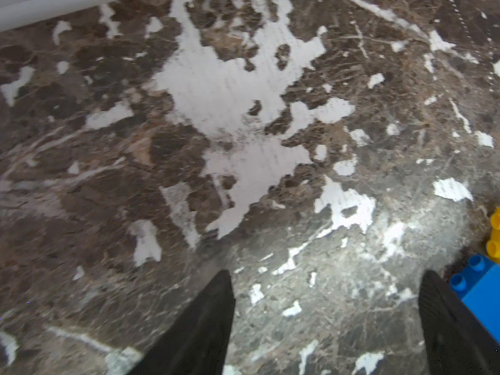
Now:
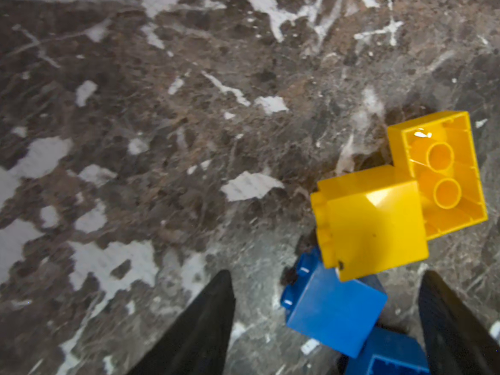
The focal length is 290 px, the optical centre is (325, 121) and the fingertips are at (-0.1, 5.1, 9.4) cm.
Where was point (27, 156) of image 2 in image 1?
[324, 105]
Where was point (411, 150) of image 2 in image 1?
out of view
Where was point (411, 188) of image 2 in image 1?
out of view
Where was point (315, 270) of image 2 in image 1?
[490, 269]
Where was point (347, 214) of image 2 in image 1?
out of view
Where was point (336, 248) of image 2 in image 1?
out of view
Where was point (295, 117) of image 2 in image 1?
[495, 154]
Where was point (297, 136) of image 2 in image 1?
[492, 168]
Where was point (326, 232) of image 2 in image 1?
out of view
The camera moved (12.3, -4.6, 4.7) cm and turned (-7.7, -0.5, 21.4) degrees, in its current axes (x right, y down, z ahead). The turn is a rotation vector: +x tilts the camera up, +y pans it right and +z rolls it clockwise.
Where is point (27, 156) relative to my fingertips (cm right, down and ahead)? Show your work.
In image 1: (324, 105)
Lens distortion: small
Without the rotation = (324, 105) rotated by (7.7, 0.5, -21.4) degrees = (313, 67)
Shift in x = 313 - 27 = 286 px
Pixels from centre = 313 - 325 = -12 px
Depth = (focal length · move right - pixels from centre · move ahead) / shift = (290 · 12.3 - (-12) · 4.7) / 286 = (3567 - (-56.4)) / 286 = 3623.4 / 286 = 12.7 cm
Right of the camera = (x - centre x) · depth / focal length = (27 - 325) · 12.7 / 290 = -13.1 cm
Down from the camera = (y - centre y) · depth / focal length = (156 - 121) · 12.7 / 290 = 1.5 cm
Offset = (right, down, depth) - fingertips = (-13.1, 1.5, 12.7) - (-0.1, 5.1, 9.4) = (-13.0, -3.6, 3.3) cm
Between the fingers? no
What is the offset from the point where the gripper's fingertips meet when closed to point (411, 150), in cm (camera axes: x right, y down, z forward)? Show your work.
In image 1: out of view, so can't triangulate
Estimated depth ≈ 13.0 cm
Right of the camera = (x - centre x) · depth / focal length = (411 - 325) · 13.0 / 290 = 3.9 cm
Down from the camera = (y - centre y) · depth / focal length = (150 - 121) · 13.0 / 290 = 1.3 cm
Offset = (right, down, depth) - fingertips = (3.9, 1.3, 13.0) - (-0.1, 5.1, 9.4) = (4.0, -3.8, 3.6) cm
Between the fingers? no
